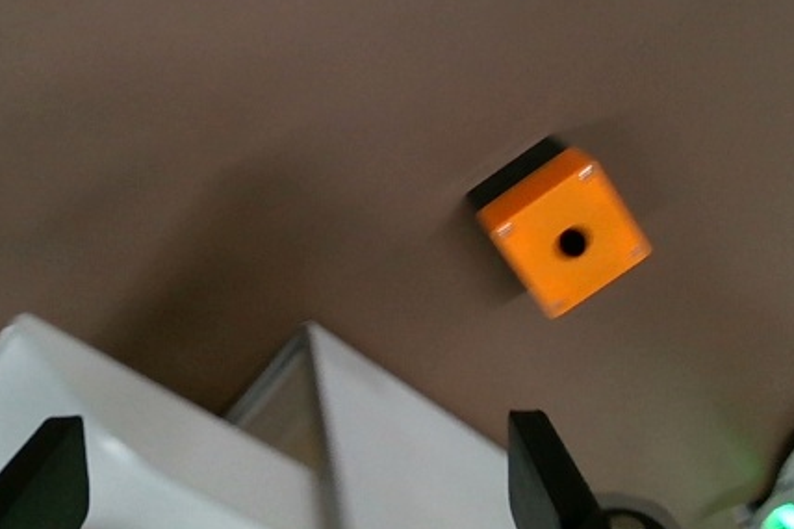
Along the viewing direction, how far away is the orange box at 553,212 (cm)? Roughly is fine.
43
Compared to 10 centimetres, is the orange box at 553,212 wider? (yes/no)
No.
